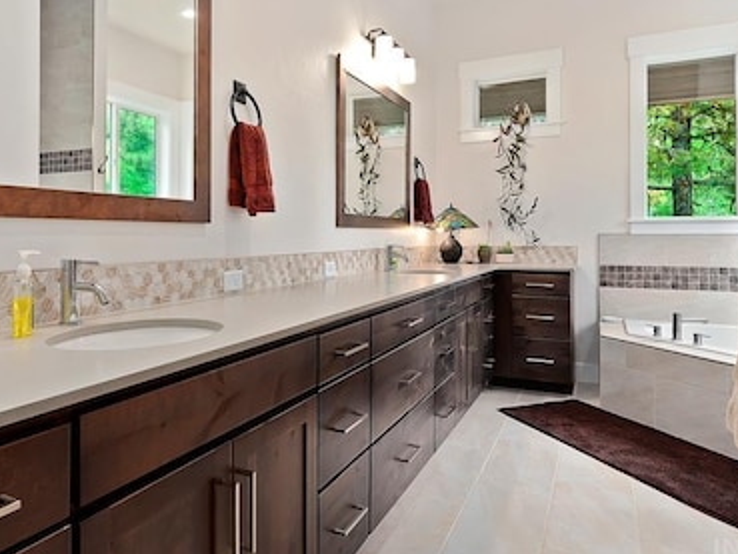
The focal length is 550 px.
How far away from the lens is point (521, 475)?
268cm

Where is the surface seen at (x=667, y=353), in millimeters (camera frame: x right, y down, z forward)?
(1625, 404, 3270)

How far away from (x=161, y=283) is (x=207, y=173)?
1.45ft

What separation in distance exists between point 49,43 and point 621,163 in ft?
12.7

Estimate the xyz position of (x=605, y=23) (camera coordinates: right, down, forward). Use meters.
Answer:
(1.73, -1.89, 4.14)

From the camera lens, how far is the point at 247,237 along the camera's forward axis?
85.9 inches

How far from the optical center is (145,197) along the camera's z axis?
5.49 feet

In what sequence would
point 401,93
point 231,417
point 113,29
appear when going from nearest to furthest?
1. point 231,417
2. point 113,29
3. point 401,93

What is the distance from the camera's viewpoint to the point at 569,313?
3878 mm

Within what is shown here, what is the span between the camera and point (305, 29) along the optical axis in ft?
8.43

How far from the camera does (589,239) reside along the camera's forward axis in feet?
14.0

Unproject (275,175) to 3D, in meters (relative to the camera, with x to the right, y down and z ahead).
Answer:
(-0.42, -0.45, 2.39)

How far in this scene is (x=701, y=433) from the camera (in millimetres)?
3115

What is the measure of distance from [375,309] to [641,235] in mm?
2979

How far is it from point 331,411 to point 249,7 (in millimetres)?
1616

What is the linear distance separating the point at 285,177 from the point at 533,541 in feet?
5.66

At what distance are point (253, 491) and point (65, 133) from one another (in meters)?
1.04

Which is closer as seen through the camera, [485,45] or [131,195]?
[131,195]

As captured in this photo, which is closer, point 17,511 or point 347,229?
point 17,511

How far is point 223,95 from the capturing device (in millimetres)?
2015

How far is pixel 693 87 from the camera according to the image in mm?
4069

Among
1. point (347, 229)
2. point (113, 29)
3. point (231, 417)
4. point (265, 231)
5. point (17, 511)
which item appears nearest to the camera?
point (17, 511)

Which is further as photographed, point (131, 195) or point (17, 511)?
point (131, 195)
